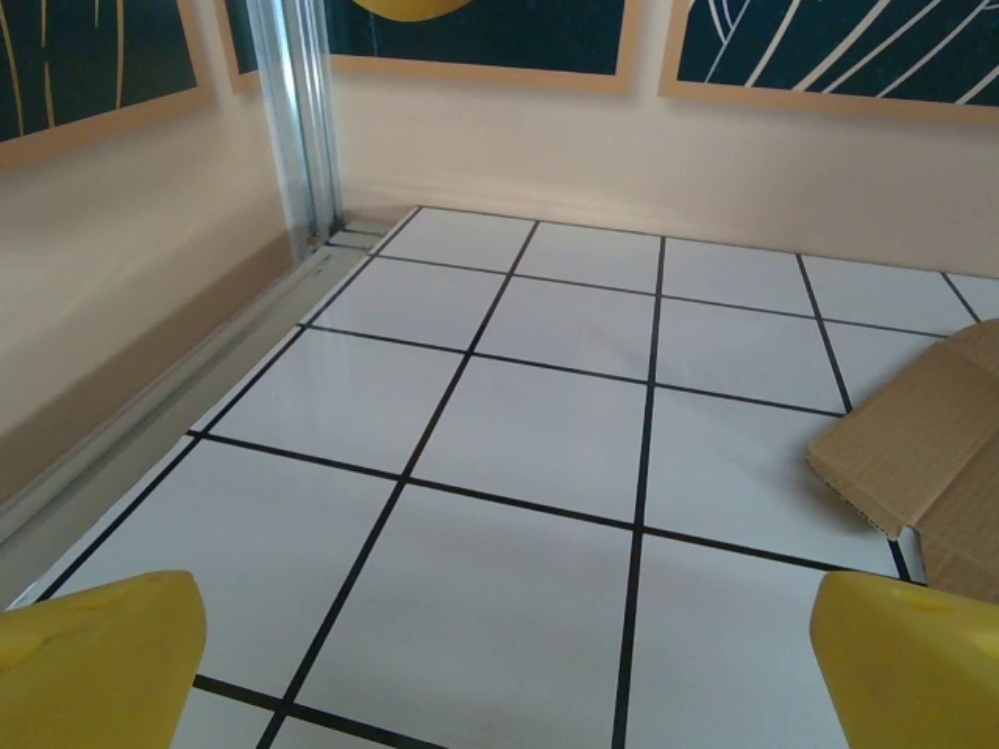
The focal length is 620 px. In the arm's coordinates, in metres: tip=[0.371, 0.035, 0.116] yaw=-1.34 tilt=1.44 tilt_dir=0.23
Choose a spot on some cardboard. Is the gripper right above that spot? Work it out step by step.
Cardboard: at (910, 459)
Spot straight below the gripper: below the image
Offset right in the image ≈ 0.186 m
Offset up in the image ≈ 0.148 m
Image right, in the arm's axes = (cos(yaw), sin(yaw)) = (cos(-1.34), sin(-1.34)) = (0.229, -0.973)
Image up, in the arm's axes = (-sin(yaw), cos(yaw)) = (0.973, 0.229)
Move = offset right * image right + offset up * image up = 0.186 * (0.229, -0.973) + 0.148 * (0.973, 0.229) = (0.187, -0.147) m
Target = tip + move = (0.371, 0.035) + (0.187, -0.147) = (0.558, -0.112) m
Length of the move = sqrt(0.187^2 + (-0.147)^2) = 0.238 m
Lined up (within 0.02 m)? 0.238 >= 0.02, so no
